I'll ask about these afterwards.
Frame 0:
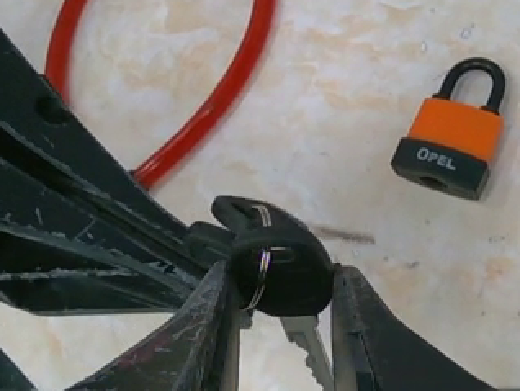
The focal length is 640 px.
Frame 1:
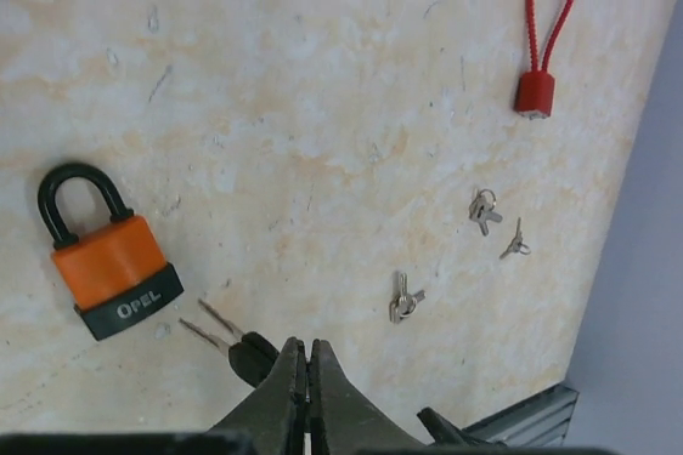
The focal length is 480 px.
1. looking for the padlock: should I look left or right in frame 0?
right
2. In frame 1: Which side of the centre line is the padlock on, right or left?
left
